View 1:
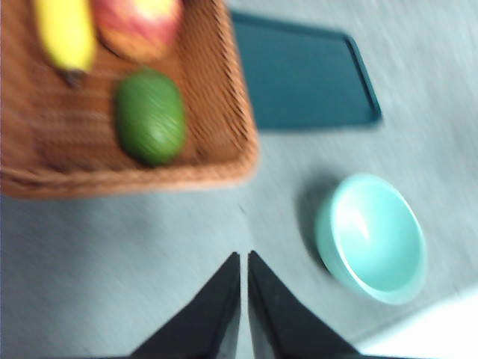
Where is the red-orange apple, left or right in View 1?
Left
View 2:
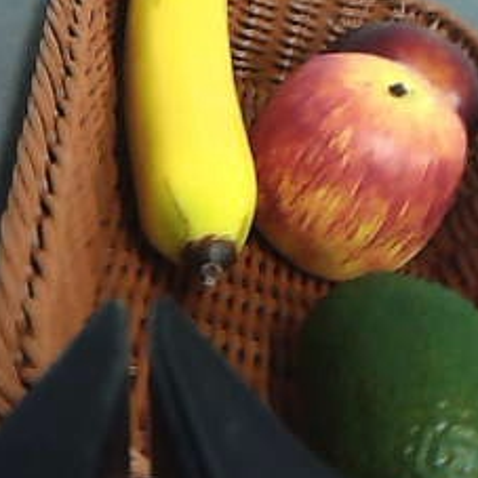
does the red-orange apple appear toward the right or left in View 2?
Right
